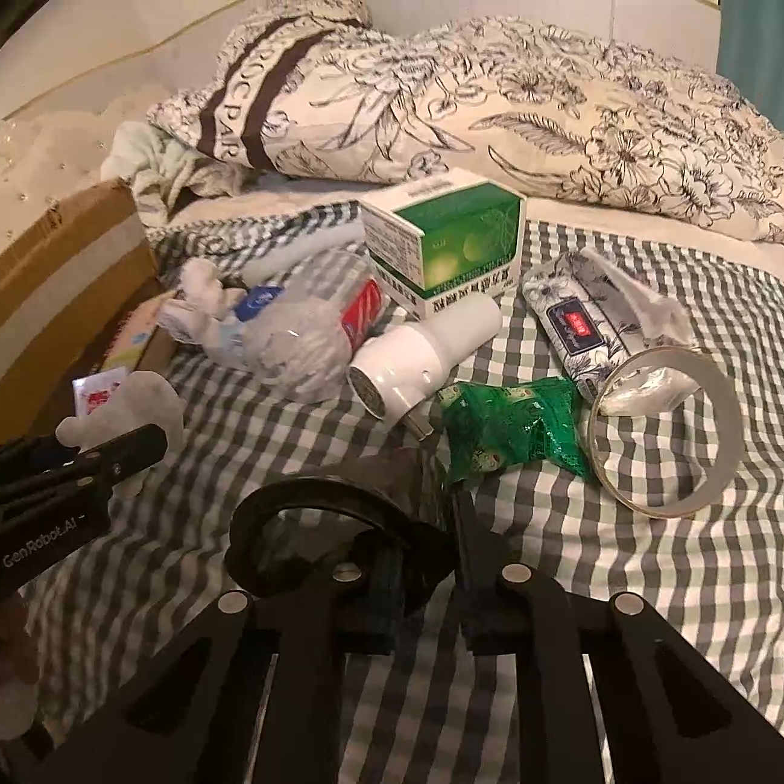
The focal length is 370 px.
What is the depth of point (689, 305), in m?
0.259
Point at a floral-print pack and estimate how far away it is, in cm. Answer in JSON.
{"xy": [599, 316], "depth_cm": 21.2}
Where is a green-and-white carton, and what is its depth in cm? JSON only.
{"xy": [445, 237], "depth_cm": 20.2}
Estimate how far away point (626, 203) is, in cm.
36.2
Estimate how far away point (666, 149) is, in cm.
30.6
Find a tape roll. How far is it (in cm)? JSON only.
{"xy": [699, 368], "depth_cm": 14.9}
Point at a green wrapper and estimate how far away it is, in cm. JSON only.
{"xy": [495, 426], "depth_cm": 17.9}
